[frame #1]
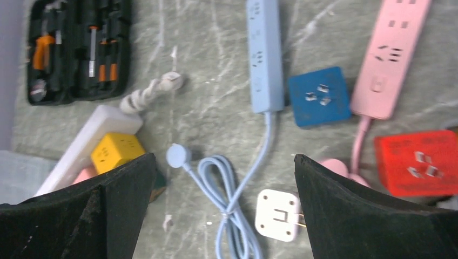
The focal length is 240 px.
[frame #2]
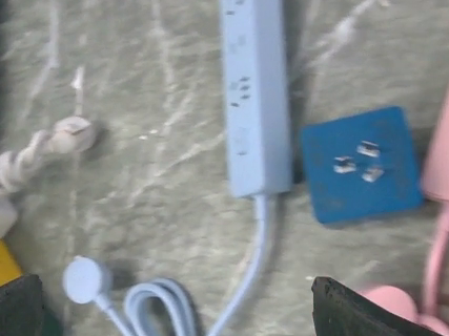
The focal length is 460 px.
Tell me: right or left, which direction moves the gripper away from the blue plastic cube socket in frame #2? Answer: left
